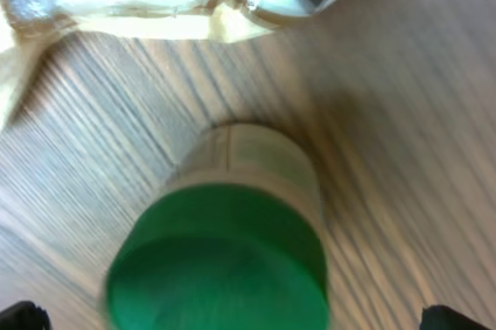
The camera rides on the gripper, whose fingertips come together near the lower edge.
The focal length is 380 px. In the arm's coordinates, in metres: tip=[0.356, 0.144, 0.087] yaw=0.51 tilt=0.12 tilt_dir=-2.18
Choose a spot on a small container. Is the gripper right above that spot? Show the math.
Small container: at (216, 286)
Spot straight below the gripper: (244, 302)
Offset right in the picture ≈ -0.008 m
Offset up in the picture ≈ 0.004 m
Picture right, in the arm's axes = (cos(yaw), sin(yaw)) = (cos(0.51), sin(0.51)) = (0.873, 0.488)
Picture up, in the arm's axes = (-sin(yaw), cos(yaw)) = (-0.488, 0.873)
Move = offset right * picture right + offset up * picture up = -0.008 * (0.873, 0.488) + 0.004 * (-0.488, 0.873) = (-0.009, 0.000) m
New position = tip + move = (0.356, 0.144) + (-0.009, 0.000) = (0.347, 0.144) m
Distance to move = sqrt((-0.009)^2 + 0.000^2) = 0.009 m
Lined up (within 0.02 m)? 0.009 < 0.02, so yes
